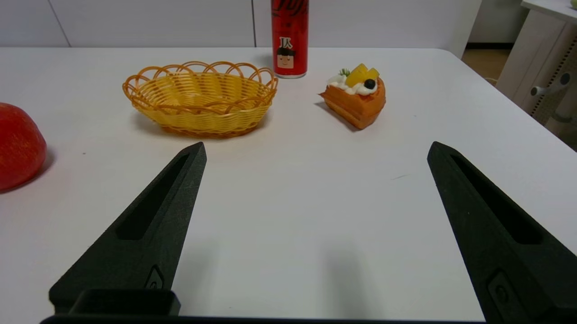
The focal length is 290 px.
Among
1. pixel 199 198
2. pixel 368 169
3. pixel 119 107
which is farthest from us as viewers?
pixel 119 107

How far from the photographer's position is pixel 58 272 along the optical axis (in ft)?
0.693

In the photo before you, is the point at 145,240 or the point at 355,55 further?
the point at 355,55

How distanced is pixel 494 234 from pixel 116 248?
9.6 cm

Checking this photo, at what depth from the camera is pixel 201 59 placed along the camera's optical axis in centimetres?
57.0

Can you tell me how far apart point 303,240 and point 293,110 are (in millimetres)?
216

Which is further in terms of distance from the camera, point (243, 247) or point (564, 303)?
point (243, 247)

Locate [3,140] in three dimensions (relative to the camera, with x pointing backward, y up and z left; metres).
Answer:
(-0.252, 0.021, 0.249)

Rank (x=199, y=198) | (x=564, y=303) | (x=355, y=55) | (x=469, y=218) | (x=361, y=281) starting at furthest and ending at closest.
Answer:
1. (x=355, y=55)
2. (x=199, y=198)
3. (x=361, y=281)
4. (x=469, y=218)
5. (x=564, y=303)

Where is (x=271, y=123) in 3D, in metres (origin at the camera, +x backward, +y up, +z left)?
(-0.373, 0.051, 0.025)

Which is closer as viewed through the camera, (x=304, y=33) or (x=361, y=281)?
(x=361, y=281)

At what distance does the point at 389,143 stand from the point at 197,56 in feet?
1.424

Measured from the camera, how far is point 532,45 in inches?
50.89

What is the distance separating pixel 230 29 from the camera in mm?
597

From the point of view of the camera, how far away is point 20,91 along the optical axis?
1.505 ft

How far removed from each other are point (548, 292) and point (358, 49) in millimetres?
606

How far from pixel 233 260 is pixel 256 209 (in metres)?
0.053

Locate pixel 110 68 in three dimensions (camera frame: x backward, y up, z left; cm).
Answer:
(-53.6, 17.6, 33.4)

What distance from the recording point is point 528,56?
1.321 meters

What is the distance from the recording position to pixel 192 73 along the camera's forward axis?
0.389m

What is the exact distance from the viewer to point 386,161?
31.0 cm

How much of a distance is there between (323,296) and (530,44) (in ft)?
5.459

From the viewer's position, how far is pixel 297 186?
0.919 feet
